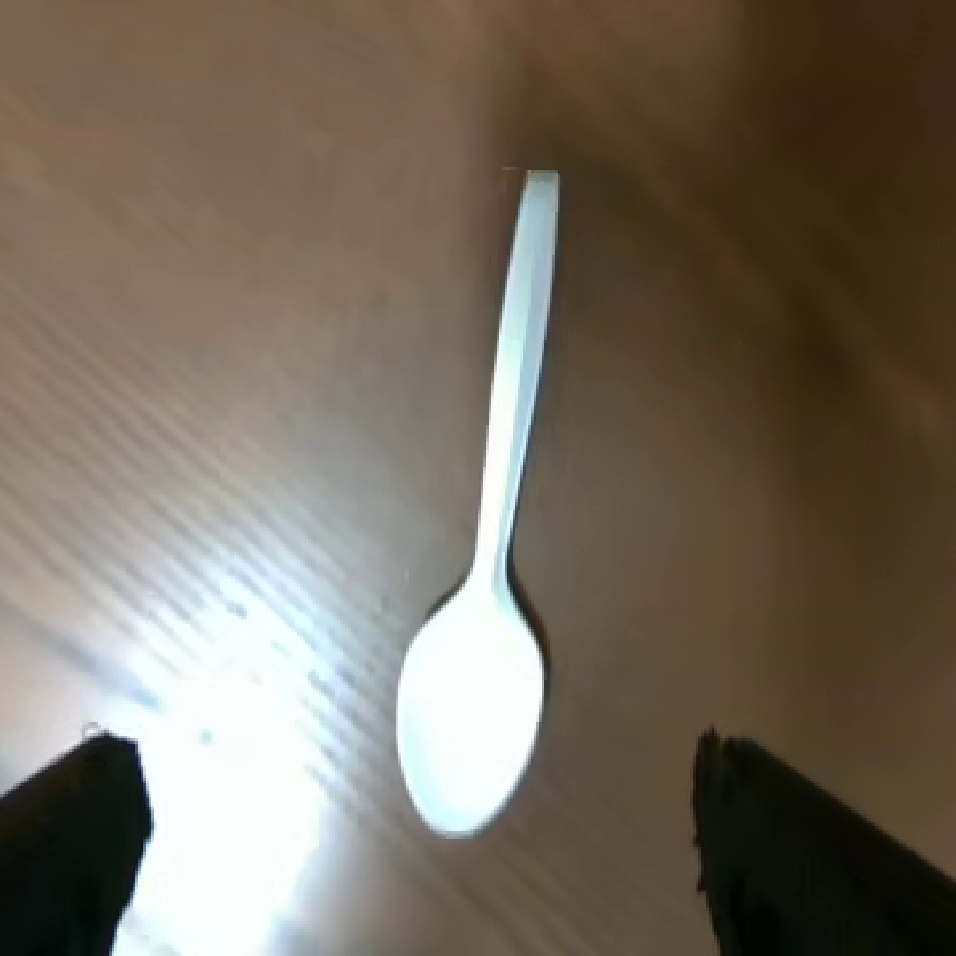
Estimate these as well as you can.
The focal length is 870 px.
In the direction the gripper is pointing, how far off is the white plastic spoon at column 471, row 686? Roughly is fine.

11 cm

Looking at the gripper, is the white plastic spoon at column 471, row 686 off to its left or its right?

right

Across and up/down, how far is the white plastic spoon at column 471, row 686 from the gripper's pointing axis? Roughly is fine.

right: 2 cm, down: 8 cm

